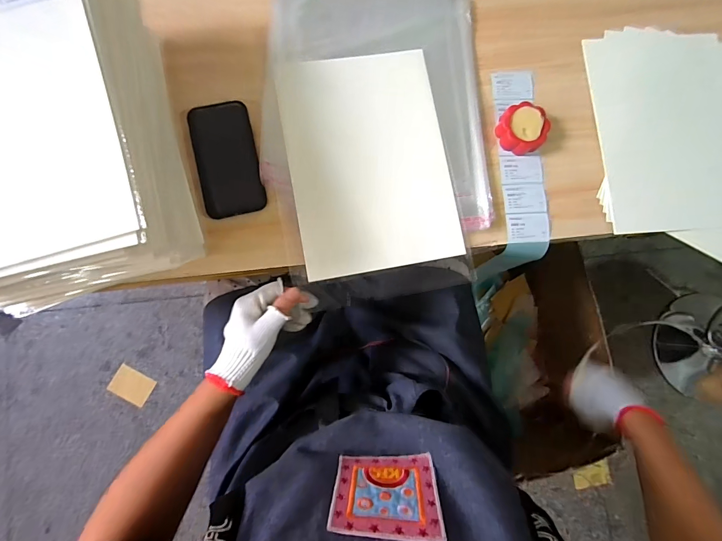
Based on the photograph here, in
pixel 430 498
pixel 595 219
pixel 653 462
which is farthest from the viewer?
pixel 595 219

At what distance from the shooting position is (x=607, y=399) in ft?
1.768

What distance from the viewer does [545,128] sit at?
478mm

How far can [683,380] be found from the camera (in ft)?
4.576

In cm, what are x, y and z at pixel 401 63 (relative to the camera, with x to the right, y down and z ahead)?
(5.6, -28.7, 49.2)

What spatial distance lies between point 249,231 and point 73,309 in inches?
43.01

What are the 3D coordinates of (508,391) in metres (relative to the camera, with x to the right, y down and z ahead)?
(0.423, 0.347, 1.018)

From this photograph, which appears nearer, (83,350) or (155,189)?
(155,189)

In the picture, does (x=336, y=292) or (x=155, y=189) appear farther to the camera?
(x=336, y=292)

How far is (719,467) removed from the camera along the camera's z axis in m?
1.332

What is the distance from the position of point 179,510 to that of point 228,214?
1.102ft

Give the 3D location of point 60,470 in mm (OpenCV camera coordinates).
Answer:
(-964, 641, 1139)

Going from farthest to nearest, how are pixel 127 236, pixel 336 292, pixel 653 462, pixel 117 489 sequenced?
pixel 336 292 → pixel 653 462 → pixel 117 489 → pixel 127 236

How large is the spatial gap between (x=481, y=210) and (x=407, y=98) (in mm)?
185

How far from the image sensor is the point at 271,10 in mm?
487

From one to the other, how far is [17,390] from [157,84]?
4.266 feet

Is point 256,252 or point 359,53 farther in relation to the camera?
point 359,53

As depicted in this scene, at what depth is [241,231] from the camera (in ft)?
1.497

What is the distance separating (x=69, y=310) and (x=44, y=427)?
0.384m

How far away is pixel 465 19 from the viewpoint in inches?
19.81

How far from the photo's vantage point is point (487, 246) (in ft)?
1.575

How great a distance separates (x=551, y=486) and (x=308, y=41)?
146.9cm

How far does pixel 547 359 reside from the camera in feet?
3.347
